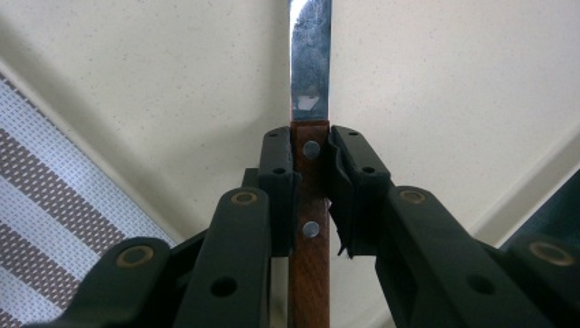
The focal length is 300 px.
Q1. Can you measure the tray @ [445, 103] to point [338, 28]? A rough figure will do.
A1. Roughly 64 millimetres.

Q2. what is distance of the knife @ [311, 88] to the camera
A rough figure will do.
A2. Roughly 99 millimetres.

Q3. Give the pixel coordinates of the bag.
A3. I can't see the bag here.

